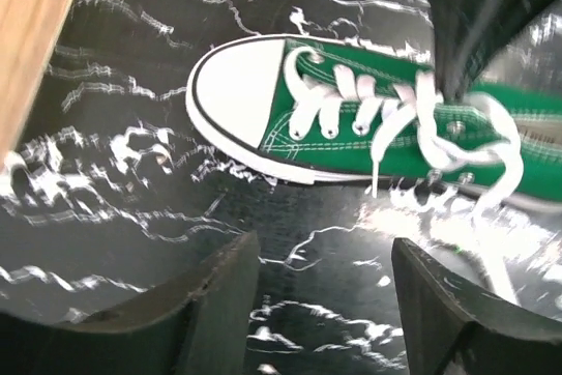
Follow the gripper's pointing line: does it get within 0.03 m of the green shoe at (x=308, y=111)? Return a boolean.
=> true
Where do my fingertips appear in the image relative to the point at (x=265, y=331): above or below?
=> The fingertips appear above the point at (x=265, y=331) in the image.
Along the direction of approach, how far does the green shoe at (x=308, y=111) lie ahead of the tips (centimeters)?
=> That'd be 9.5 cm.
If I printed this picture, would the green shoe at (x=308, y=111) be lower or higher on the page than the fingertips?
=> In the picture, the green shoe at (x=308, y=111) appears higher than the fingertips.
